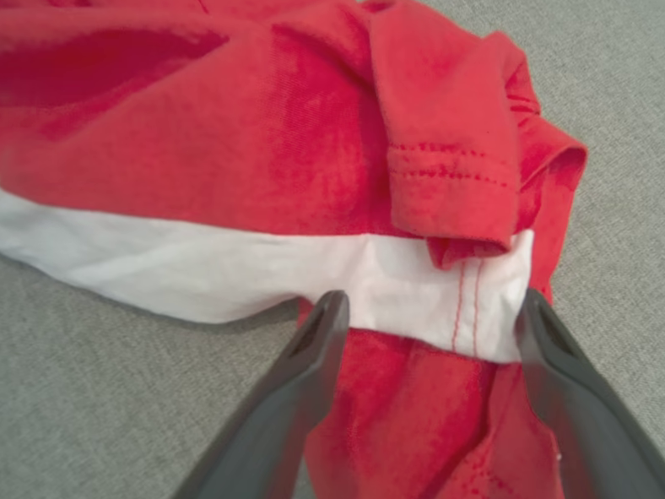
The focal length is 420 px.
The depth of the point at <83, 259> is twelve centimetres.
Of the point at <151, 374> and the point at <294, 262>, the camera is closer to the point at <294, 262>.
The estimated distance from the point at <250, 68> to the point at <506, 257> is eight centimetres.
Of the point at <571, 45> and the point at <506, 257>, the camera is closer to the point at <506, 257>.
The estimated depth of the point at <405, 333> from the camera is eleven centimetres.
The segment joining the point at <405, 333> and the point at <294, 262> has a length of three centimetres.
